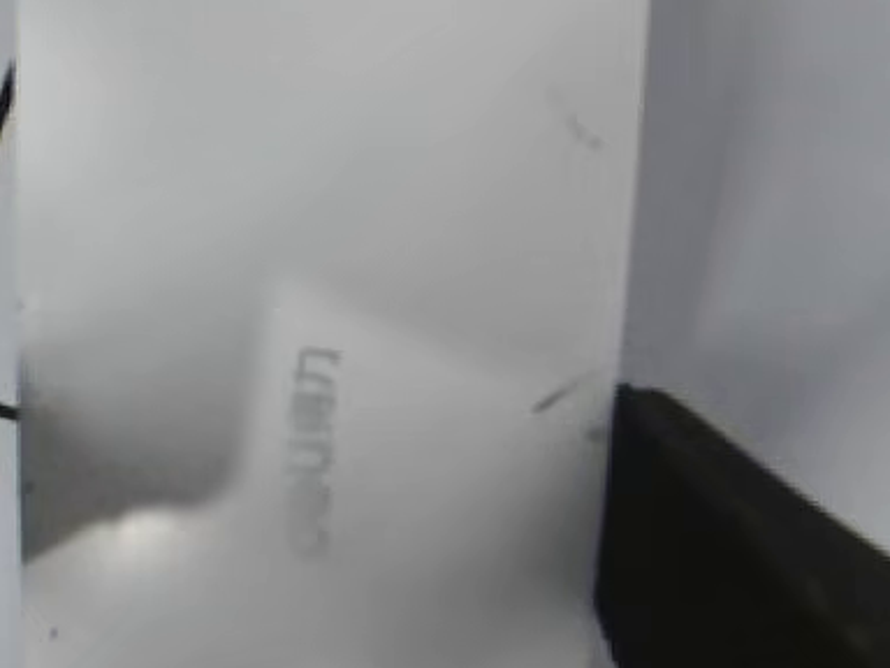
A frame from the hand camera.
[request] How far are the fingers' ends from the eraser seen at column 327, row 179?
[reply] Estimated at 3.3 centimetres.
